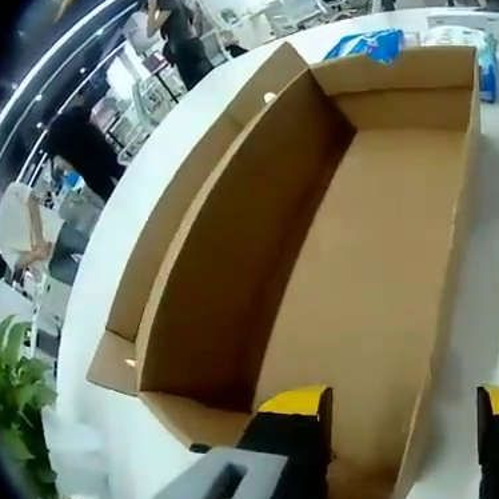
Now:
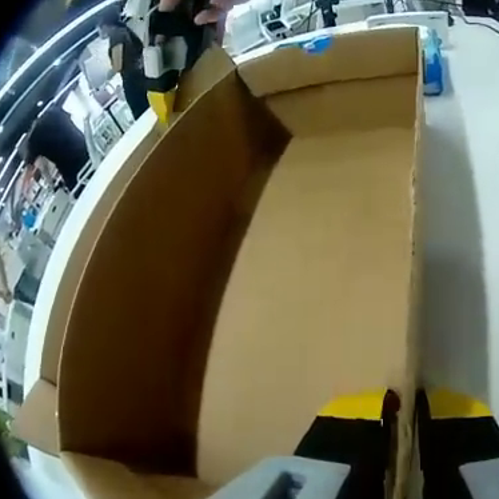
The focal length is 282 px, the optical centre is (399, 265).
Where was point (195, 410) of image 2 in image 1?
[252, 361]
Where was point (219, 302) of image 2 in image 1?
[284, 271]
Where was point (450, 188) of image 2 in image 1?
[493, 195]
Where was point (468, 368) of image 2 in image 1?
[486, 350]
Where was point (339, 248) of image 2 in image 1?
[394, 238]
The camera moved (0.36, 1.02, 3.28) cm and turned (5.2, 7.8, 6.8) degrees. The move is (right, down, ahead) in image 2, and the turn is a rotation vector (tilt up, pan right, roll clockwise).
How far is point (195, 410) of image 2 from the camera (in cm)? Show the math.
In image 1: (252, 361)
Lens distortion: too large to triangulate
Depth by eye ≈ 11.5 cm
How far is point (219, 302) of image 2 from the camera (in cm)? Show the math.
In image 1: (284, 271)
Lens distortion: too large to triangulate
Depth by eye ≈ 15.0 cm
